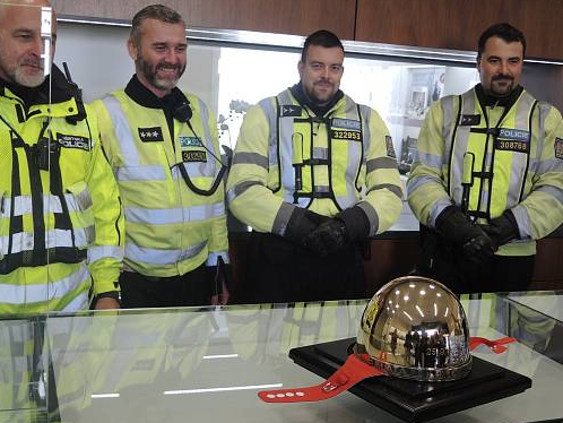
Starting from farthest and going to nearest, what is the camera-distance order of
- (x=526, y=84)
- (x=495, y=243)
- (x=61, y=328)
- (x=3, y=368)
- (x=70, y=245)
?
(x=526, y=84)
(x=495, y=243)
(x=70, y=245)
(x=61, y=328)
(x=3, y=368)

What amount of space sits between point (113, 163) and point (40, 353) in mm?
1641

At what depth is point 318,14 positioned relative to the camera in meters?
3.81

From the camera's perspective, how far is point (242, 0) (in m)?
3.68

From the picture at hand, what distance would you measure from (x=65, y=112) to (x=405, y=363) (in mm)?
1184

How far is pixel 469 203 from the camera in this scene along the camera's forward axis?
12.1ft

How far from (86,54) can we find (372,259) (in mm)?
1690

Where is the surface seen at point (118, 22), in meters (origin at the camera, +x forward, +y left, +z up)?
(3.53, 0.69, 0.80)

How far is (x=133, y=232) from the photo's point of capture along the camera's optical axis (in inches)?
118

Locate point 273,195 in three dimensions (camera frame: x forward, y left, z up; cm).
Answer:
(328, 3, 6)

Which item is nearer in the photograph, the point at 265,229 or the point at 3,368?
the point at 3,368

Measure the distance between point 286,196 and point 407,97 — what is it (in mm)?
1195

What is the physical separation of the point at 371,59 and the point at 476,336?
106 inches

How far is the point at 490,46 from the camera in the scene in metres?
3.74

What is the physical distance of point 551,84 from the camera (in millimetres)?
4570

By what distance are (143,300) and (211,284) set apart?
0.89ft

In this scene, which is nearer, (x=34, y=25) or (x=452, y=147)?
(x=34, y=25)

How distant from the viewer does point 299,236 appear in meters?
3.24

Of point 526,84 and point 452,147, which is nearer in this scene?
point 452,147

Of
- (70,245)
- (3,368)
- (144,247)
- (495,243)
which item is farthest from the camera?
(495,243)

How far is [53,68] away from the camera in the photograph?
1.93 metres

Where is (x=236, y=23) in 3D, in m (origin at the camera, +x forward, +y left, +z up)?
(3.68, 0.20, 0.83)

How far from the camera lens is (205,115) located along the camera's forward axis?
3.21 m
